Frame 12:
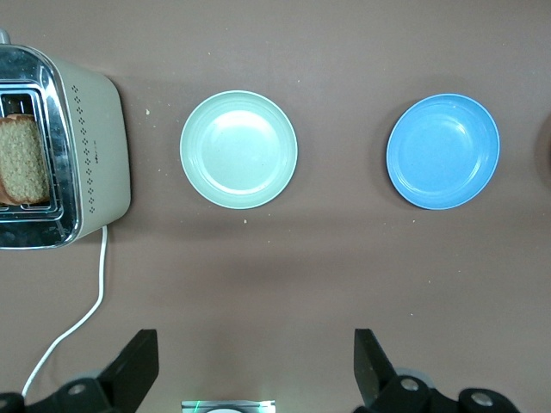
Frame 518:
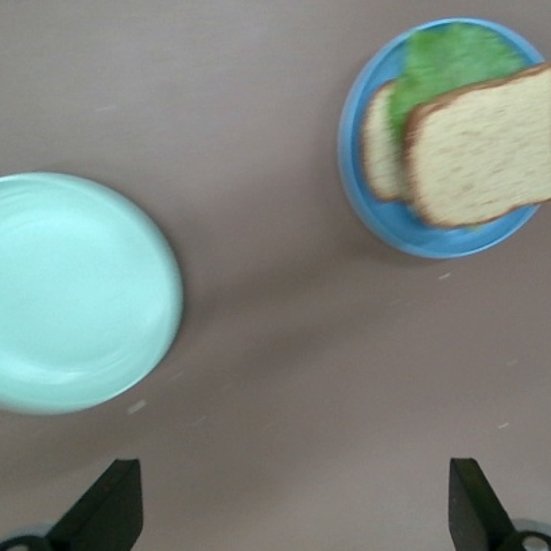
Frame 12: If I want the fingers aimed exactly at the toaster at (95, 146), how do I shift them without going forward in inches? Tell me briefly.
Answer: Correction is 9.7 in to the left and 4.9 in up.
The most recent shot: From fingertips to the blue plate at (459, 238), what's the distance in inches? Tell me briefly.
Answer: Something like 14.0 in.
